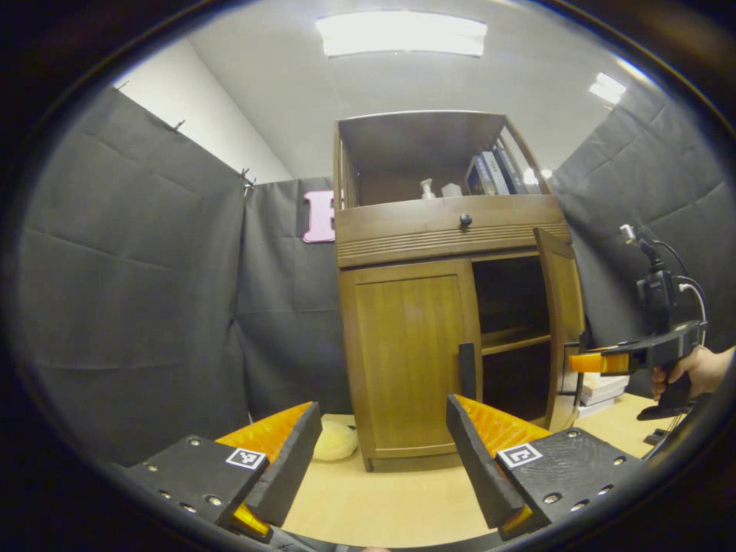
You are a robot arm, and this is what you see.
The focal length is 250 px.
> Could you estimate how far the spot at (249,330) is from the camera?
962 mm
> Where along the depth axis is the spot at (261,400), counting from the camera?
920 mm
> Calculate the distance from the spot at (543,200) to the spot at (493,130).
430 mm
